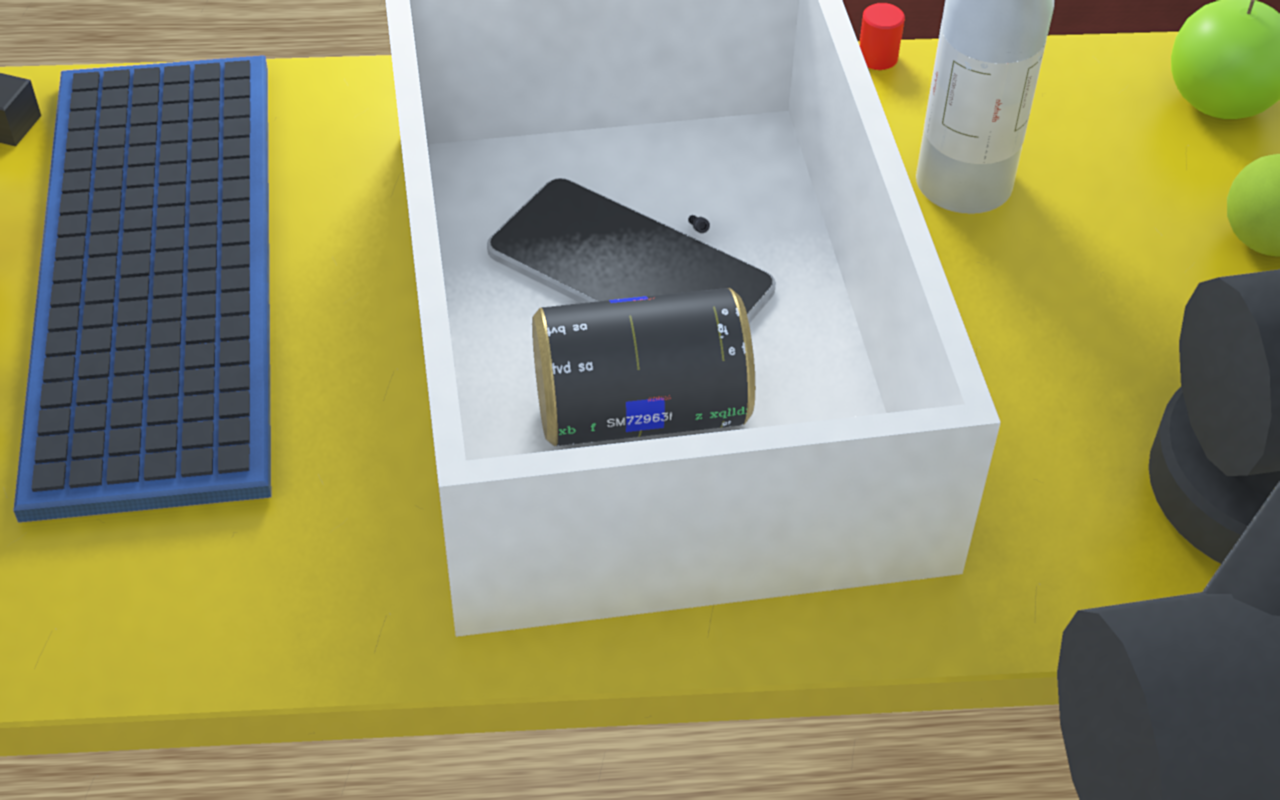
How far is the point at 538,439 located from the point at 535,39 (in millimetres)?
261

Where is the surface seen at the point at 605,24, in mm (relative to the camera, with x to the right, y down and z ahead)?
(-21, -225, 1097)

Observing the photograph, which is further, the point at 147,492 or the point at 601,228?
the point at 601,228

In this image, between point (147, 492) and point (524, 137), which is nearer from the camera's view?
point (147, 492)

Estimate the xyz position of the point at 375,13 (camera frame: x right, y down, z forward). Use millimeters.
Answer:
(-371, -542, 2564)

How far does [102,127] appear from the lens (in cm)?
113.2

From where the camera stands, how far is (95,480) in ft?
3.111

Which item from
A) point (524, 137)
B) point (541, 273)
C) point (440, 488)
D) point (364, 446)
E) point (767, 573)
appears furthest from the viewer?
point (524, 137)

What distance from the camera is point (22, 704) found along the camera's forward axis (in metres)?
0.879

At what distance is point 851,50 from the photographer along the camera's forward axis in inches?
40.38

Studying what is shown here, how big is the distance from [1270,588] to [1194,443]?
0.946ft

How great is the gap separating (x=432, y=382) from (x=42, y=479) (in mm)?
236

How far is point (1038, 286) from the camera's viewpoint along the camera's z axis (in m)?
1.074

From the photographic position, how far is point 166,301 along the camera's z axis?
1033 millimetres

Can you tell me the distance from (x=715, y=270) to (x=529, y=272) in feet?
0.355

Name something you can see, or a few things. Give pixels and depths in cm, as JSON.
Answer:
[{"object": "keyboard", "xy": [152, 294], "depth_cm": 104.1}, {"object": "cylinder", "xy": [881, 36], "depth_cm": 118.1}]

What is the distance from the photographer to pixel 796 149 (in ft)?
3.761

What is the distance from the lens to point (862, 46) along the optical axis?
3.928ft
